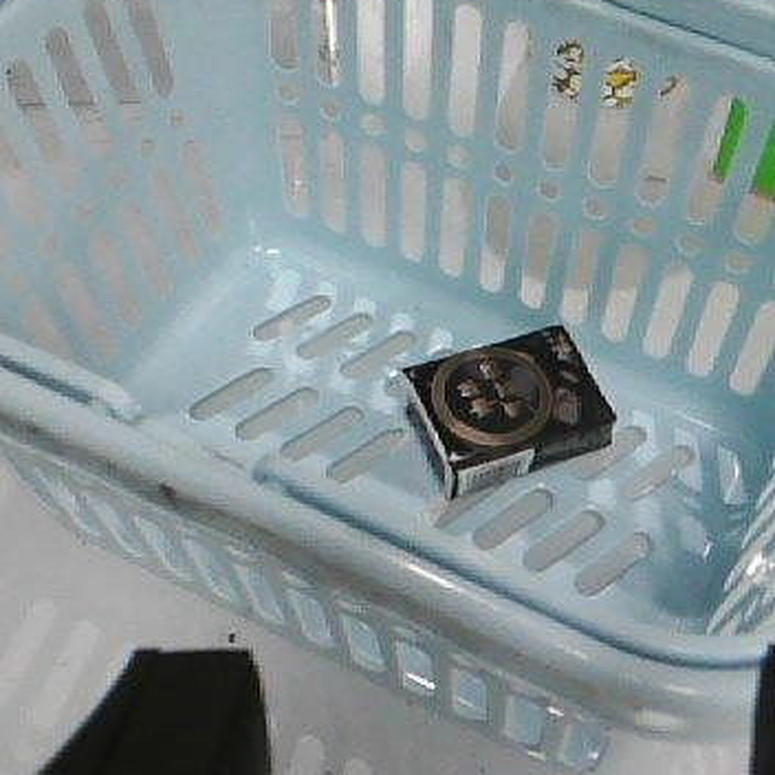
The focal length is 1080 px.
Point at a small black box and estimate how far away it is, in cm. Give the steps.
Position in the image: (509, 406)
Edges: (428, 434), (590, 378)
Apparent span = √((590 − 428)² + (434 − 378)²) = 171 px
Physical span ≈ 7.1 cm
Depth = focal length × physical span / apparent span = 1080 × 7.1 / 171 = 44.8 cm
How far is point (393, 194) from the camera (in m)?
0.447
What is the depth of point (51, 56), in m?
0.347
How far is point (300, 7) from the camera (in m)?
0.396
